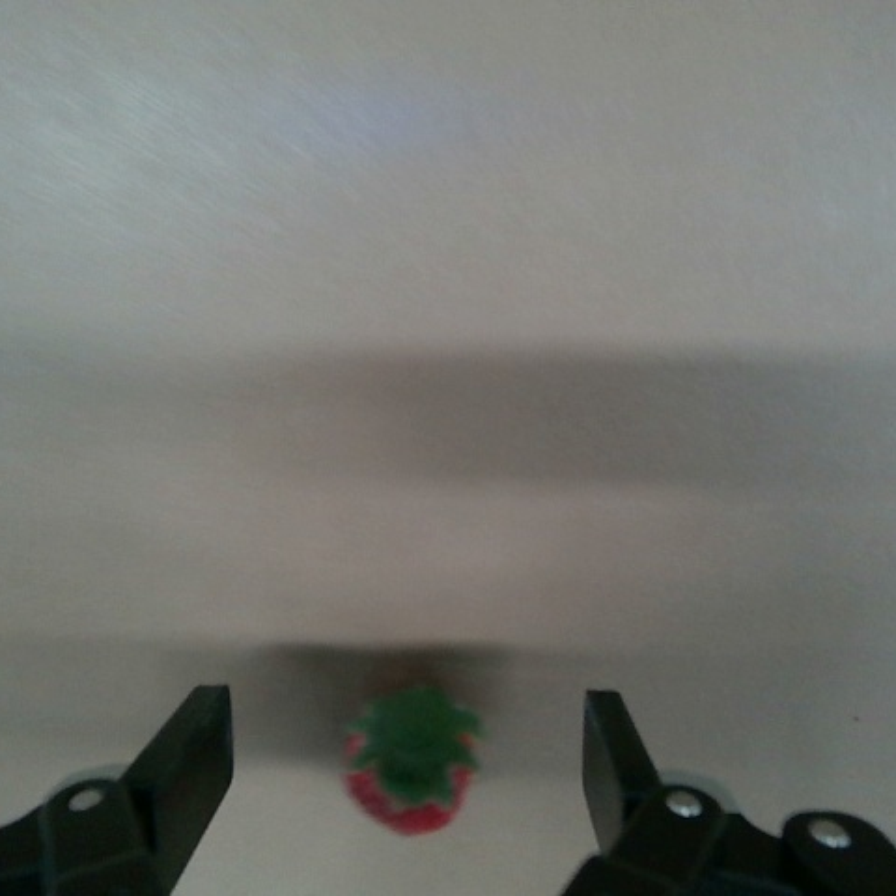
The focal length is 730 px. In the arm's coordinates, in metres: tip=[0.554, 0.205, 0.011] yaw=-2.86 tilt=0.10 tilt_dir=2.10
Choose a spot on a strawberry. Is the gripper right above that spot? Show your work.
Strawberry: pixel (407, 751)
Where the gripper would land: (413, 687)
Error right in the picture: about -0.002 m
Error up in the picture: about -0.009 m
Picture right, in the arm's axes = (cos(yaw), sin(yaw)) = (cos(-2.86), sin(-2.86)) = (-0.961, -0.278)
Picture up, in the arm's axes = (-sin(yaw), cos(yaw)) = (0.278, -0.961)
Move = error right * picture right + error up * picture up = -0.002 * (-0.961, -0.278) + (-0.009) * (0.278, -0.961) = (-0.001, 0.009) m
New position = tip + move = (0.554, 0.205) + (-0.001, 0.009) = (0.553, 0.214) m
Distance to move = sqrt((-0.001)^2 + 0.009^2) = 0.009 m
Lined up (within 0.02 m)? 0.009 < 0.02, so yes
